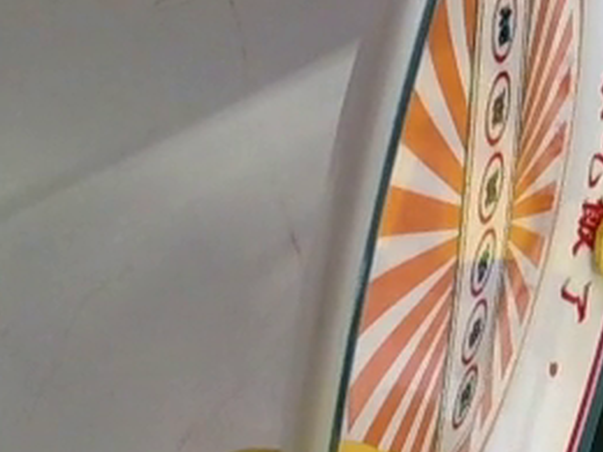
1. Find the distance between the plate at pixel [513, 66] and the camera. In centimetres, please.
Its depth is about 13.7 cm.
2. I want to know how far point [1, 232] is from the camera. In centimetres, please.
22.3 cm, roughly.
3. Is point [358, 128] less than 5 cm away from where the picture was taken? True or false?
False.
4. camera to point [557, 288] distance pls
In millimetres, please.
It's roughly 192 mm from the lens.
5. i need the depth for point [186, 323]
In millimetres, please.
Somewhere near 285 mm.
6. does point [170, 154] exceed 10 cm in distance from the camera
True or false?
True.
